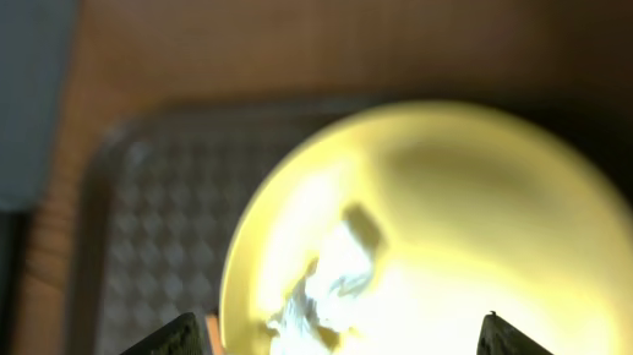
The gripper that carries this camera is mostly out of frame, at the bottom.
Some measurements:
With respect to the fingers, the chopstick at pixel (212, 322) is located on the left.
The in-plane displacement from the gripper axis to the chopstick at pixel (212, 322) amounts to 6.9 centimeters left and 8.1 centimeters down.
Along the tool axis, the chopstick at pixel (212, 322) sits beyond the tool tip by 10.2 centimeters.
